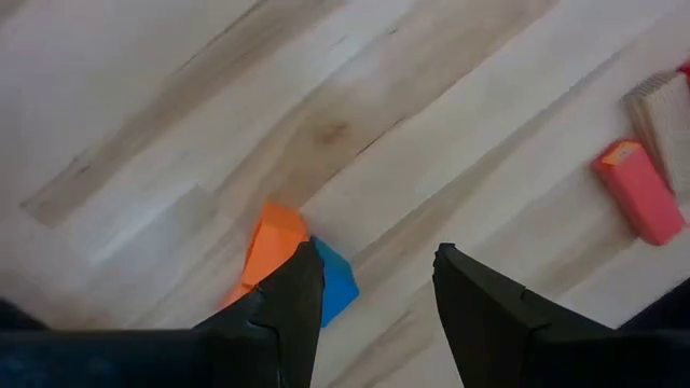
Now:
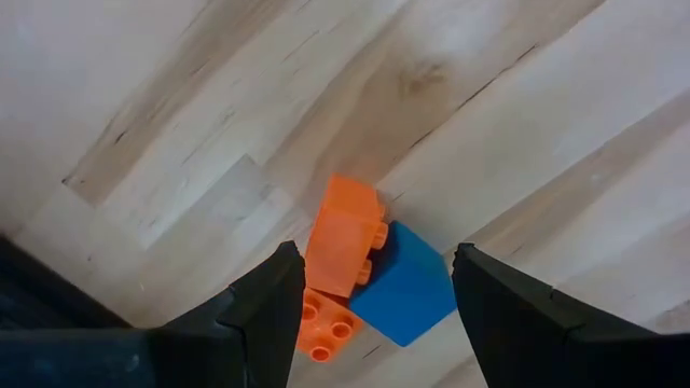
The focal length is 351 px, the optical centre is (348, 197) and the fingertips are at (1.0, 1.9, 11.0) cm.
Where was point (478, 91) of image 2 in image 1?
[372, 141]
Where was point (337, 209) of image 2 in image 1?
[272, 226]
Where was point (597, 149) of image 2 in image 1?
[450, 181]
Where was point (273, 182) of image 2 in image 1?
[218, 207]
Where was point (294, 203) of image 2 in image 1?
[233, 224]
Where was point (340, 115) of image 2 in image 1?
[272, 158]
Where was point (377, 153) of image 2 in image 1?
[300, 186]
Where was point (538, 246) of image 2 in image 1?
[416, 250]
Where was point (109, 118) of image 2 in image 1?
[75, 155]
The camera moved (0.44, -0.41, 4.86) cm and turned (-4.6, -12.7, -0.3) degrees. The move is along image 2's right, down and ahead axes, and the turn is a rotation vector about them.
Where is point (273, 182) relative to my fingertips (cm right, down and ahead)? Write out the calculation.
In image 1: (218, 207)
Lens distortion: small
Corrected for the turn = (218, 207) rotated by (4.6, 12.7, 0.3) degrees = (301, 178)
Disparity in x = 301 - 273 = 28 px
Pixels from centre = 301 - 348 = -47 px
Depth = (focal length * move right - pixels from centre * move ahead) / disparity = (351 * 0.44 - (-47) * 4.86) / 28 = (154.44 - (-228.42)) / 28 = 382.86 / 28 = 13.7 cm
Right of the camera = (x - centre x) * depth / focal length = (273 - 348) * 13.7 / 351 = -2.9 cm
Down from the camera = (y - centre y) * depth / focal length = (182 - 197) * 13.7 / 351 = -0.6 cm
Offset = (right, down, depth) - fingertips = (-2.9, -0.6, 13.7) - (1.0, 1.9, 11.0) = (-3.9, -2.5, 2.7) cm
Between the fingers? no
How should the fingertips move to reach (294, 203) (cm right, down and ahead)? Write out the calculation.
In image 1: (233, 224)
Lens distortion: small, but there's too little parallax to triangulate reliably
Estimated depth: about 14.5 cm
Right of the camera = (x - centre x) * depth / focal length = (294 - 348) * 14.5 / 351 = -2.2 cm
Down from the camera = (y - centre y) * depth / focal length = (203 - 197) * 14.5 / 351 = 0.2 cm
Offset = (right, down, depth) - fingertips = (-2.2, 0.2, 14.5) - (1.0, 1.9, 11.0) = (-3.2, -1.7, 3.5) cm
Between the fingers? no
